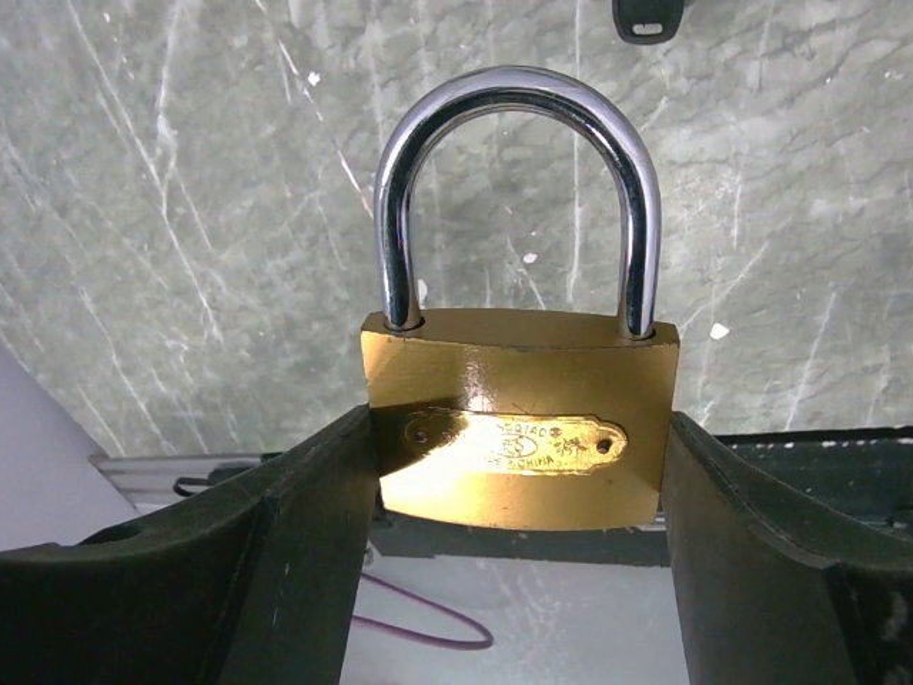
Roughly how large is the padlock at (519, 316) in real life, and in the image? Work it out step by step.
Actual span ≈ 9.7 cm
Endpoints: (519, 67), (519, 528)
Span in pixels = 528 − 67 = 461 px
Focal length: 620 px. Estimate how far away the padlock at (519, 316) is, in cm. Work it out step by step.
Distance = focal length × actual span ÷ span in pixels = 620 × 9.7 ÷ 461 = 13.0 cm
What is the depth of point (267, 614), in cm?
8.3
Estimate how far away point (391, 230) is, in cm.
12.0
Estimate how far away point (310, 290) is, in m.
0.405
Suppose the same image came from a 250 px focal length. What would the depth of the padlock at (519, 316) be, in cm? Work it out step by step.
Distance = focal length × actual span ÷ span in pixels = 250 × 9.7 ÷ 461 = 5.3 cm
